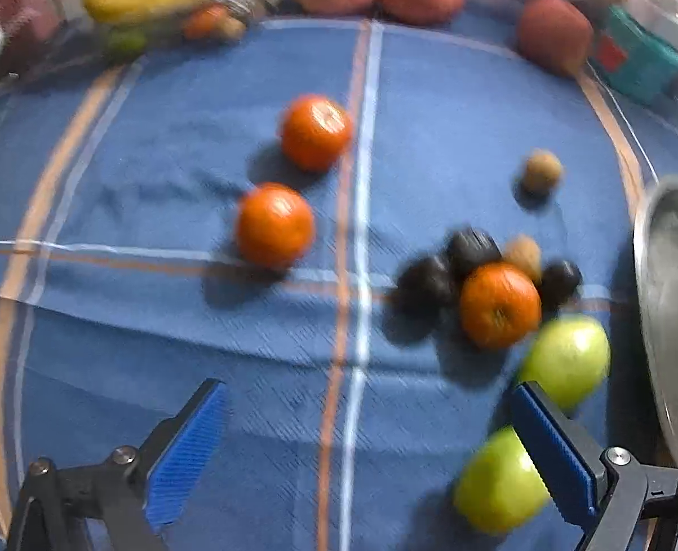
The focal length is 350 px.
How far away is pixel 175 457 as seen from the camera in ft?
0.236

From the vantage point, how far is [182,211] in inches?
6.70

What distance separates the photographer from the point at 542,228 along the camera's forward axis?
0.171 metres

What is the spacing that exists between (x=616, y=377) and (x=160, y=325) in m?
0.239

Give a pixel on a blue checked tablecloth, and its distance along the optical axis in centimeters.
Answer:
[137,178], 17.8 centimeters

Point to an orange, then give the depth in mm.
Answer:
[501, 305], 128 mm

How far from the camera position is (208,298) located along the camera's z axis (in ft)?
0.506

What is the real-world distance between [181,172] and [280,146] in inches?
2.34

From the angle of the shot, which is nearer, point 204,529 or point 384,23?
point 204,529

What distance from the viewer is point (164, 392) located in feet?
0.454

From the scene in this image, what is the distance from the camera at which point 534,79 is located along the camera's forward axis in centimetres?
21.9

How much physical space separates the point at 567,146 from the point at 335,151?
0.165m

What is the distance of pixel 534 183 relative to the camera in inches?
6.67

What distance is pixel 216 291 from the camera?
155 millimetres

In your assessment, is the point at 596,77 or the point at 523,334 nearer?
the point at 523,334

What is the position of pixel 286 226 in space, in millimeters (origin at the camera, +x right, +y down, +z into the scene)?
(-22, -20, 140)

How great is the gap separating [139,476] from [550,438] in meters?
0.105

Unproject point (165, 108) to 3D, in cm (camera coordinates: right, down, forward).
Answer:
(-12.3, -11.6, 19.9)

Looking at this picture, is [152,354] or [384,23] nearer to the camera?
[152,354]
